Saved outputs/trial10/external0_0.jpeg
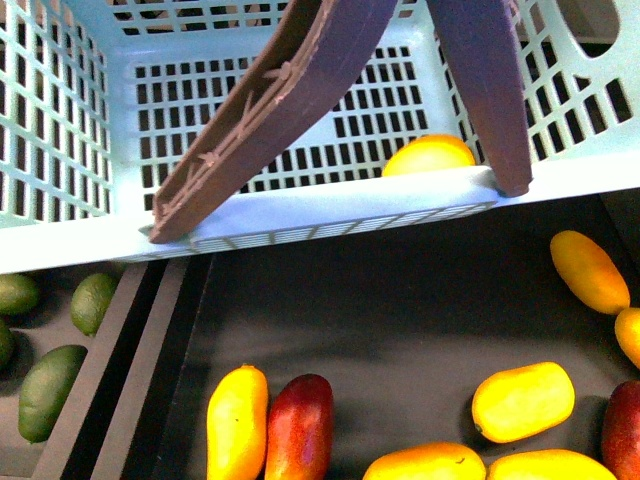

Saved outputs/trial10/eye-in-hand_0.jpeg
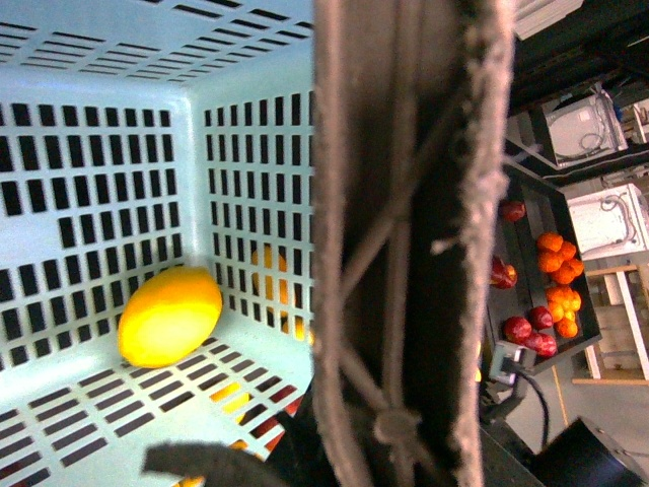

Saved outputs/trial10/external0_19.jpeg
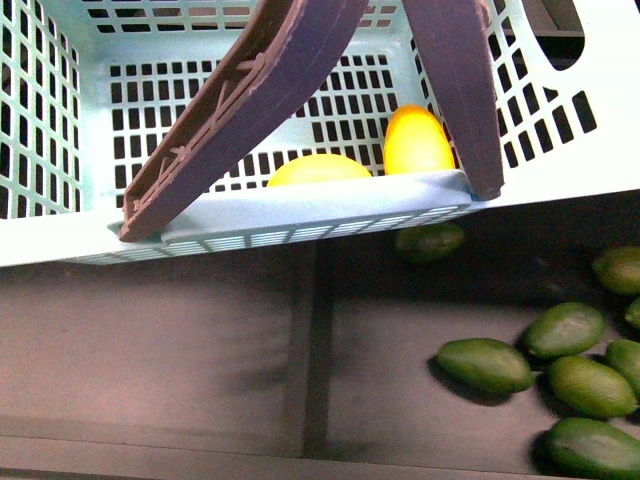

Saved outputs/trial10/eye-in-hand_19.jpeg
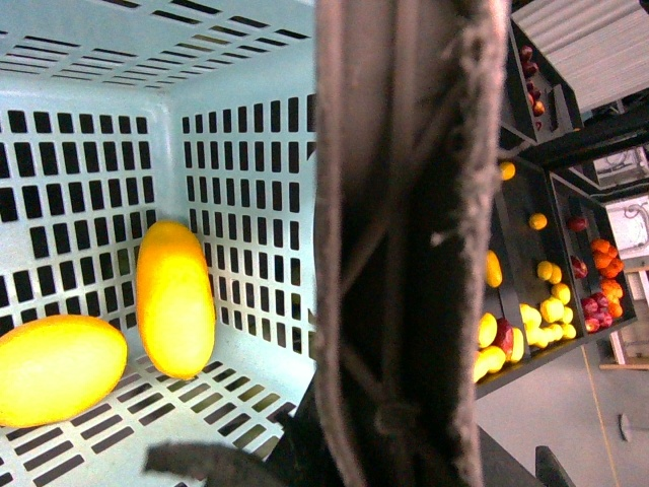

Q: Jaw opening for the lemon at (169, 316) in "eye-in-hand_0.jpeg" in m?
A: 0.085 metres
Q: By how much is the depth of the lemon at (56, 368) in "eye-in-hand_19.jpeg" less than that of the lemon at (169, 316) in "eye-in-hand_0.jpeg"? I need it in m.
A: 0.056 metres
